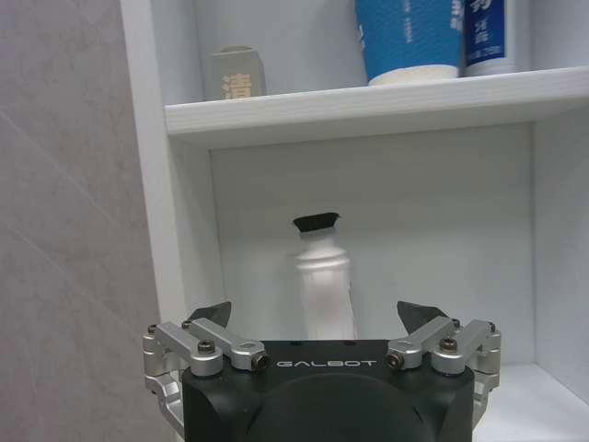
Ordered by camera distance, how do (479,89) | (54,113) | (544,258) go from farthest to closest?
(54,113) > (544,258) > (479,89)

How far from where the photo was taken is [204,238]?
0.268 metres

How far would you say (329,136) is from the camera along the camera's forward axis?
0.277m

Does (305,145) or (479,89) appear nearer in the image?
(479,89)

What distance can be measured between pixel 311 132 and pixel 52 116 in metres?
0.232

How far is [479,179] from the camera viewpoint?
11.65 inches

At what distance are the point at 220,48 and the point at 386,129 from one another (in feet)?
0.480

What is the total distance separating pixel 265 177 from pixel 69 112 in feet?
0.589

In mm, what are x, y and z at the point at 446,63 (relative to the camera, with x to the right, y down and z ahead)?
(93, -100, 220)

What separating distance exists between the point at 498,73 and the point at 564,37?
0.040 metres

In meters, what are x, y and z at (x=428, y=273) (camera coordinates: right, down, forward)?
(0.113, 0.040, 0.306)

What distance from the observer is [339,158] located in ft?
0.972

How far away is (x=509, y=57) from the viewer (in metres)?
0.250

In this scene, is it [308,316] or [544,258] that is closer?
[308,316]

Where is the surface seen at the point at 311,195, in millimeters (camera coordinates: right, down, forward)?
(13, -25, 301)

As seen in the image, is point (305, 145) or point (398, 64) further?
point (305, 145)

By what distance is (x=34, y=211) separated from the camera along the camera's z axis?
1.053ft

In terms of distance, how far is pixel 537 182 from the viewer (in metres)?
0.284

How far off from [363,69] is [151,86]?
16.5 centimetres

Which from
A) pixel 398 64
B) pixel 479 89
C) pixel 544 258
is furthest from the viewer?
pixel 544 258

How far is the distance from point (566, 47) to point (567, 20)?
16 millimetres

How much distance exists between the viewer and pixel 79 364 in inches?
13.18

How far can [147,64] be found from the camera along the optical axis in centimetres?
20.2
